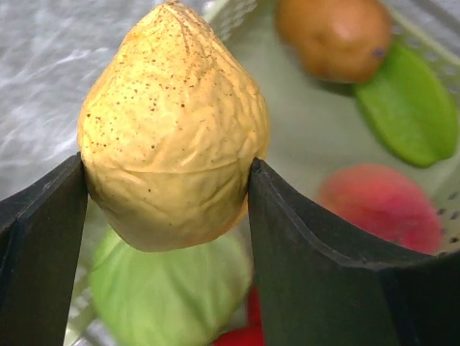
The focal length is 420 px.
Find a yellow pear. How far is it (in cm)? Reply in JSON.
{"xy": [175, 118], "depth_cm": 12.3}
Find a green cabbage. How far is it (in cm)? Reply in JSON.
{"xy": [166, 295], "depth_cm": 21.8}
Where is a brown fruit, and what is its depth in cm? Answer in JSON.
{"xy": [334, 23], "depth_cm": 25.2}
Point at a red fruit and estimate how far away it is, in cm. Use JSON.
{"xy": [367, 193], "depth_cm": 24.5}
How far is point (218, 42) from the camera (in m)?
0.142
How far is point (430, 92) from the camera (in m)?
0.263
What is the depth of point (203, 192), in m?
0.127
